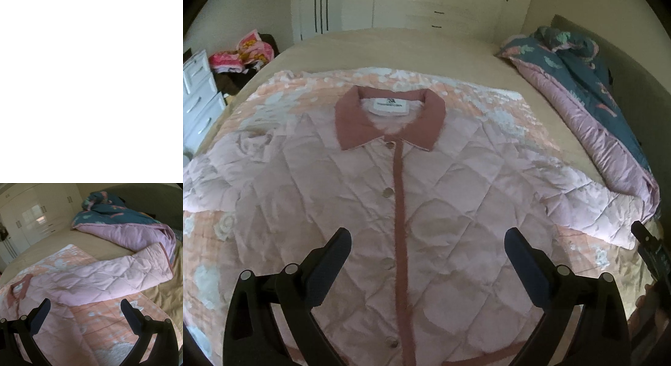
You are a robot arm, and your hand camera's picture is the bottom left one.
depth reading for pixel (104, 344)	15.1 cm.
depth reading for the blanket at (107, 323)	18.9 cm.
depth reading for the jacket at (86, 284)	25.9 cm.
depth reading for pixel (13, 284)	39.3 cm.
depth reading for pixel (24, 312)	23.9 cm.
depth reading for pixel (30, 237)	180.0 cm.
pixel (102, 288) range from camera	24.5 cm.
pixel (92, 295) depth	24.2 cm.
